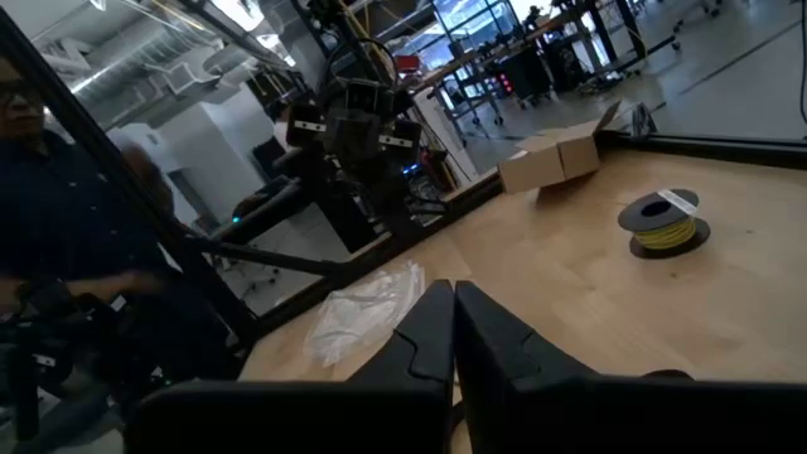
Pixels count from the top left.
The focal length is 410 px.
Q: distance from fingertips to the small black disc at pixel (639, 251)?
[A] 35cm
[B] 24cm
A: A
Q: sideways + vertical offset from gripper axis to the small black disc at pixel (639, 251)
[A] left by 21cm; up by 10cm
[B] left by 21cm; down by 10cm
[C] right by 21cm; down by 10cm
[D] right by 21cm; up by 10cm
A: C
